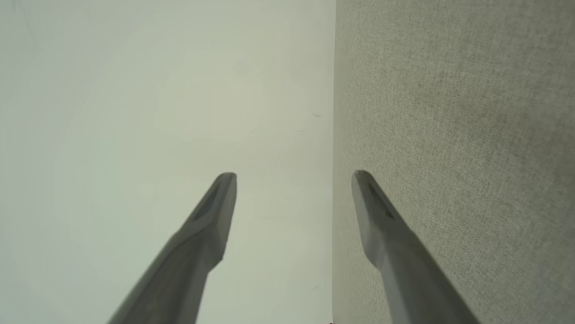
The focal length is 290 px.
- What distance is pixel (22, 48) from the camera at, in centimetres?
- Approximately 55.6cm.
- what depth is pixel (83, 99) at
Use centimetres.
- Approximately 60.6cm.
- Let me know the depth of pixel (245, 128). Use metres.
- Approximately 0.650m.
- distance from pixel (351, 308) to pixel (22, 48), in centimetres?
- Approximately 75.6cm.
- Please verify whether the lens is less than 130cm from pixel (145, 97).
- Yes.
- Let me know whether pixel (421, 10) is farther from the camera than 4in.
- Yes.
